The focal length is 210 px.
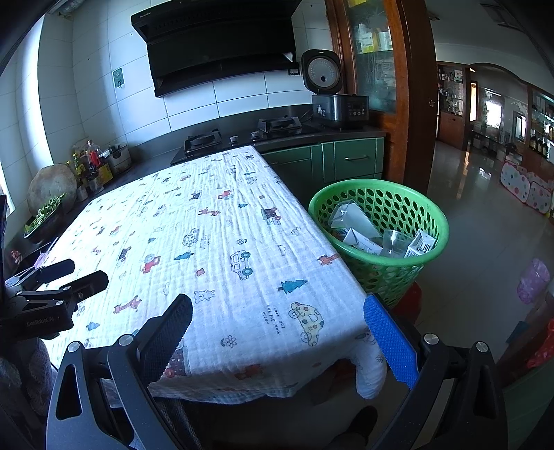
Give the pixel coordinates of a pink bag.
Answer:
[533, 280]

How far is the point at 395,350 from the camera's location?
0.07 meters

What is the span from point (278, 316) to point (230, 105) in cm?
135.3

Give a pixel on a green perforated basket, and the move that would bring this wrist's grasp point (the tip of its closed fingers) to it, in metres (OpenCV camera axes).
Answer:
(377, 208), offset (0.244, -0.103, 0.341)

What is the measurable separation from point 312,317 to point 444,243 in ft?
0.82

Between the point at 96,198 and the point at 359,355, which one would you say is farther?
the point at 96,198

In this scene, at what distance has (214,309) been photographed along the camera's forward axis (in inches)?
8.55

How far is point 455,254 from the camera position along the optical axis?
3.784 feet

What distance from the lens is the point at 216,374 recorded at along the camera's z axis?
16.6 cm

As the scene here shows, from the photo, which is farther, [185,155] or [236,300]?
[185,155]

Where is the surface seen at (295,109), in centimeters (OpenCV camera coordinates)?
(13.1, -85.3, 126.2)

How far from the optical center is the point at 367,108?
0.90 metres

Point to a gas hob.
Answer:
(242,135)

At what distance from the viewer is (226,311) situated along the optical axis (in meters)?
0.21

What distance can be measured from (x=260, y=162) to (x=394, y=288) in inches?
18.82

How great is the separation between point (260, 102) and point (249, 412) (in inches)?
66.22

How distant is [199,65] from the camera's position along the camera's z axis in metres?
0.91

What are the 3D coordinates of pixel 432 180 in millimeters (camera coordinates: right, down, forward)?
(1944, -691, 2062)

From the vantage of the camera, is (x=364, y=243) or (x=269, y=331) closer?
(x=269, y=331)

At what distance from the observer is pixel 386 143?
40.25 inches
